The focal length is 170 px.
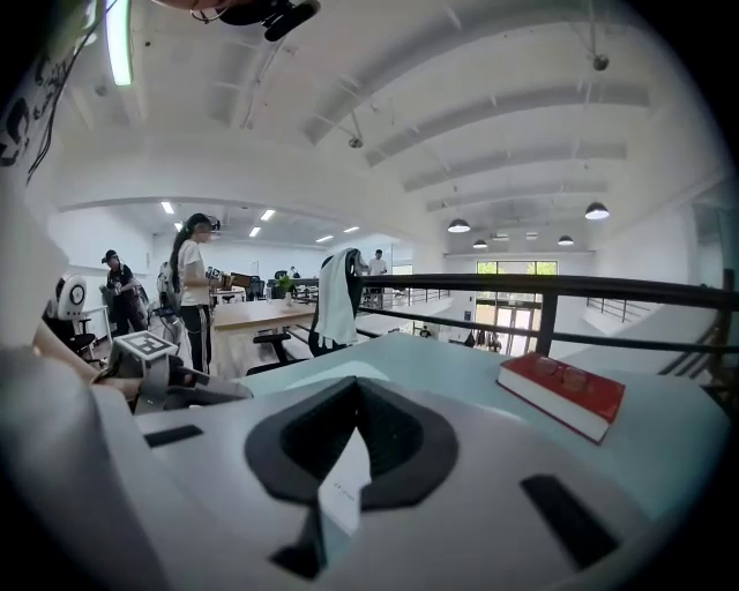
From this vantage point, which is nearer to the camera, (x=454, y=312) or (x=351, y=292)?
(x=351, y=292)

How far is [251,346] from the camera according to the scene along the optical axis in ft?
7.91

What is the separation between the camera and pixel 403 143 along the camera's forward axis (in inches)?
107.67

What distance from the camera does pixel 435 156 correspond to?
3.08 meters

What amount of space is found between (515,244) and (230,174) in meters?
7.59

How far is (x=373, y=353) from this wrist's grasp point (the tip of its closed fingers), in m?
0.47

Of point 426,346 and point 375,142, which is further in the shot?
point 375,142

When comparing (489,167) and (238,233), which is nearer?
(489,167)

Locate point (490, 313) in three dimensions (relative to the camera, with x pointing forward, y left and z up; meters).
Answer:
(5.804, -4.891, -0.736)

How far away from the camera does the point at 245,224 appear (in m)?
5.06

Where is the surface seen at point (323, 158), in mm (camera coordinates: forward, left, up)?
(2903, 767, 2688)

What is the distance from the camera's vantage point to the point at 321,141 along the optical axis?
254.9cm

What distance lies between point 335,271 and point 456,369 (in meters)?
0.70

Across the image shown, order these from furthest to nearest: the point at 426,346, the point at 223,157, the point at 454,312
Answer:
the point at 454,312
the point at 223,157
the point at 426,346

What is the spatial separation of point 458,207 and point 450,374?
20.015 feet

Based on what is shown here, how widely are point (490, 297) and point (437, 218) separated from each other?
11.761 feet

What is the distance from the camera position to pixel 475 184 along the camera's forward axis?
3.67 meters

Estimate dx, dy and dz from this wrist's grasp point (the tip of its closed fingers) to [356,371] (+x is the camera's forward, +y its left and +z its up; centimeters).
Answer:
(33.8, 1.0, -15.3)

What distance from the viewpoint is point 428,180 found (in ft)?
12.68

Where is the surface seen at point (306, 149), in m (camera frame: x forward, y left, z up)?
(2.557, 1.021, 2.641)

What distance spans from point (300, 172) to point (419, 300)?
15.809 ft

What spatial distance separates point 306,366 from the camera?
0.47m

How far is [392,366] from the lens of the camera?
467 millimetres

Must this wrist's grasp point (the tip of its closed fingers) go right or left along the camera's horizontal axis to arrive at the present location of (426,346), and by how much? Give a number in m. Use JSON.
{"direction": "right", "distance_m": 0.241}

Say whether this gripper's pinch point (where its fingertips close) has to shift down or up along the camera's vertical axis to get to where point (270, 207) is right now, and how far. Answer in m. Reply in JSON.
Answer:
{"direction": "up", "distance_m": 1.475}

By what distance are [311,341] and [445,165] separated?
4.59 metres

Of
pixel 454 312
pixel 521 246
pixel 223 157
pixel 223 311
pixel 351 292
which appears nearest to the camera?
pixel 351 292
